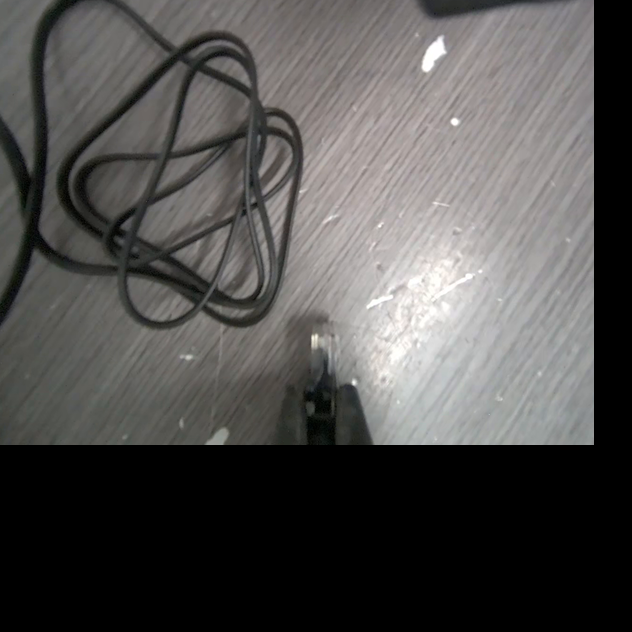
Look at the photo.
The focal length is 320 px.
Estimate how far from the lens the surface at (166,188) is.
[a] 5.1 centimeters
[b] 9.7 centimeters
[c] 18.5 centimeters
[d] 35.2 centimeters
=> b
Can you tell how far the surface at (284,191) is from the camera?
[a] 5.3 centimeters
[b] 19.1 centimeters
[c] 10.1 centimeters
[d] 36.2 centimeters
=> c
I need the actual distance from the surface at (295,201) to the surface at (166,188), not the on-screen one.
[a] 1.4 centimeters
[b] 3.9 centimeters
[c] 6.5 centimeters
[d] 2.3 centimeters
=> b
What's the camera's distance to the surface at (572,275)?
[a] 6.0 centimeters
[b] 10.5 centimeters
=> b
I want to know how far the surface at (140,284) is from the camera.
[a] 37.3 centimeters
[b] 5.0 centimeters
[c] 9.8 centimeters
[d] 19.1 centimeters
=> c
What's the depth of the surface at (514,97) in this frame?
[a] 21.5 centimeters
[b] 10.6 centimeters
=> b
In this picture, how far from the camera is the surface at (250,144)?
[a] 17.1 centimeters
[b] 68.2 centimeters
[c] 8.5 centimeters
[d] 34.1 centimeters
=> c
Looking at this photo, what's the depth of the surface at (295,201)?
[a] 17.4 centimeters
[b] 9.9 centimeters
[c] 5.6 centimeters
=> b
